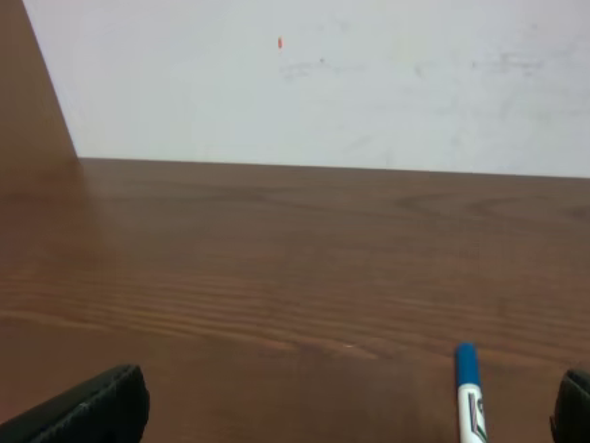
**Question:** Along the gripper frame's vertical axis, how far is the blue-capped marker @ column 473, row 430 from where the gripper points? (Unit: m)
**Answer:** Down by 0.138 metres

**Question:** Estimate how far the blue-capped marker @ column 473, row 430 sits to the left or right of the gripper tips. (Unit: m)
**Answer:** Right by 0.073 metres

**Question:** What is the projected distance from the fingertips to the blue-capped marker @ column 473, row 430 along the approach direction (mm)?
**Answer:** 105 millimetres

